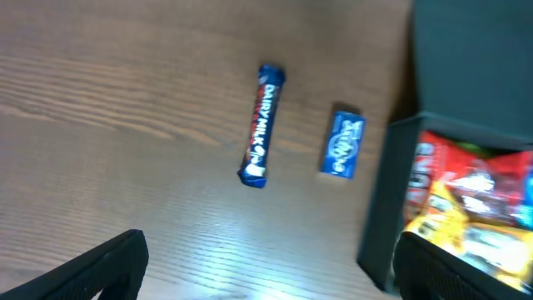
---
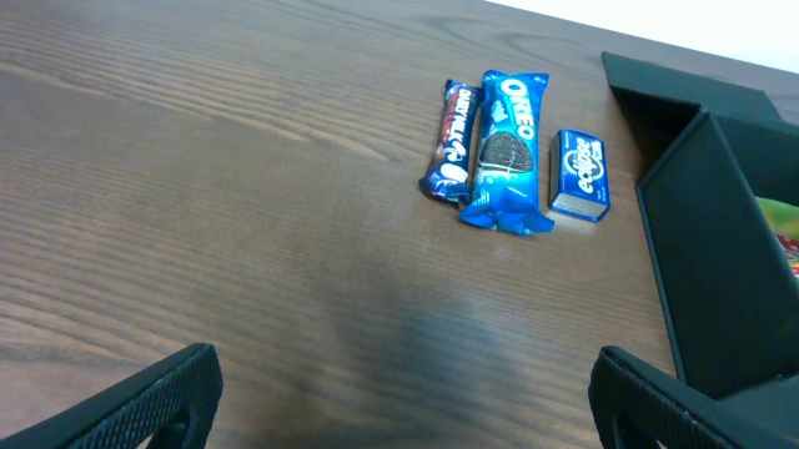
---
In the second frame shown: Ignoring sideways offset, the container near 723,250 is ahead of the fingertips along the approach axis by 129 mm.
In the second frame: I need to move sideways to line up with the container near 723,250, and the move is 183 mm right.
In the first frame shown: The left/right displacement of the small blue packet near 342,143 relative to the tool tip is 89 mm right.
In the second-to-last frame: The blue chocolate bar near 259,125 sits 233 mm from the gripper's fingertips.
